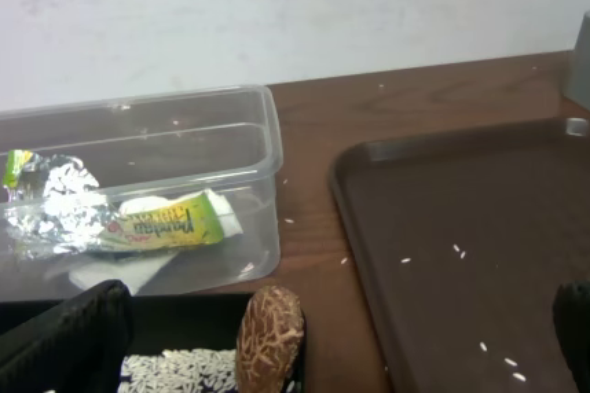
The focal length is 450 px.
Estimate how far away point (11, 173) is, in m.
0.29
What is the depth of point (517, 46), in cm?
67.0
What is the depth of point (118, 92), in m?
0.57
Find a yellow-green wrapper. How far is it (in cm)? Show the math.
Location: (165, 226)
Endpoints: (99, 233), (217, 216)
Span in the image = √((217 − 99)² + (233 − 216)²) = 119 px
Actual span ≈ 6.7 cm
Depth = focal length × actual span ÷ span in the image = 450 × 6.7 ÷ 119 = 25.3 cm
